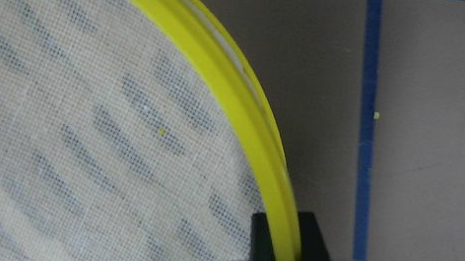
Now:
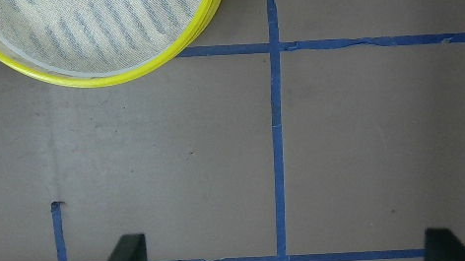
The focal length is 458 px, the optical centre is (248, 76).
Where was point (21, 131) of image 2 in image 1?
out of view
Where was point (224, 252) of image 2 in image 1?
out of view
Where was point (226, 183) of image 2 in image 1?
out of view
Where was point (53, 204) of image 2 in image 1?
out of view
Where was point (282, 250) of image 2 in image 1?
out of view
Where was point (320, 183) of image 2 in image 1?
out of view
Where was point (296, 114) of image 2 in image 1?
out of view
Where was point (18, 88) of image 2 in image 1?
out of view
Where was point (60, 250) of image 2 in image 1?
out of view
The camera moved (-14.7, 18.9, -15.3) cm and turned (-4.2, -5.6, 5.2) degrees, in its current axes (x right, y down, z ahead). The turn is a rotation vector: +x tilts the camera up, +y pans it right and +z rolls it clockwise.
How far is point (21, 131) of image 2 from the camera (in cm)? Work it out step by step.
In image 1: out of view, so can't triangulate
Depth by eye ≈ 49.1 cm
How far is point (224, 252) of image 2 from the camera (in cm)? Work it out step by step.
In image 1: out of view, so can't triangulate
Depth by eye ≈ 51.2 cm
